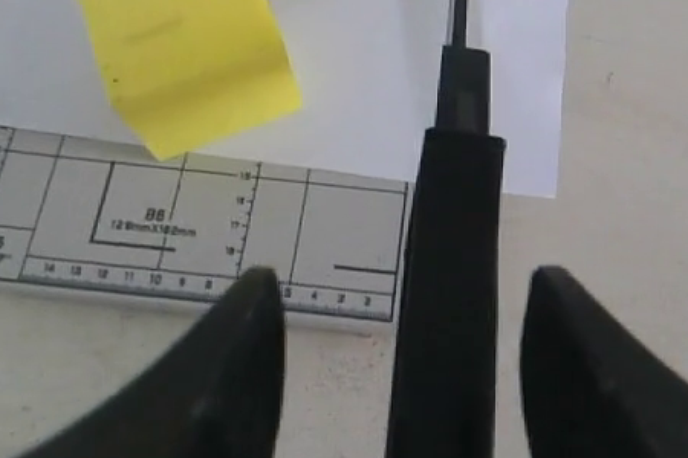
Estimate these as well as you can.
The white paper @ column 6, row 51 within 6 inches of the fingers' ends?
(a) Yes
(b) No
b
